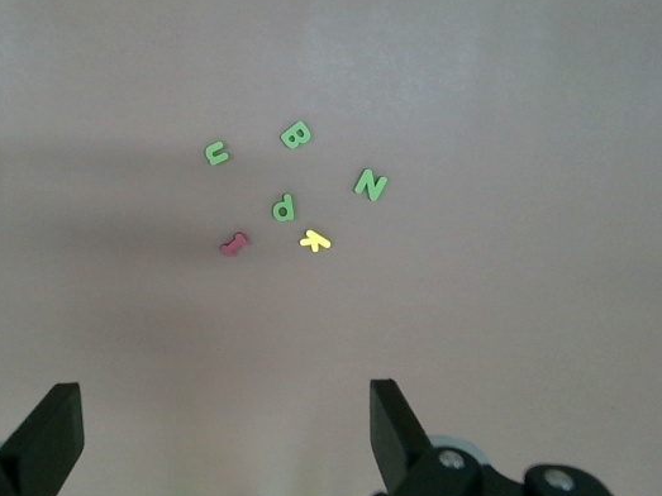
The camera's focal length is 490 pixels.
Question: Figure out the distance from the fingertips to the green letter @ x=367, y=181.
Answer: From the fingertips, the distance to the green letter @ x=367, y=181 comes to 43.4 centimeters.

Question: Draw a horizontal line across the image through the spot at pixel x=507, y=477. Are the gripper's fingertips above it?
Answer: Yes.

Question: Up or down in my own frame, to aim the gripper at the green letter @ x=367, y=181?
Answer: In the end effector's frame, pointing straight at the green letter @ x=367, y=181 requires the gripper to move up.

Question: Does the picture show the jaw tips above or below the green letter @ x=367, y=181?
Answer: The jaw tips appear below the green letter @ x=367, y=181 in the picture.

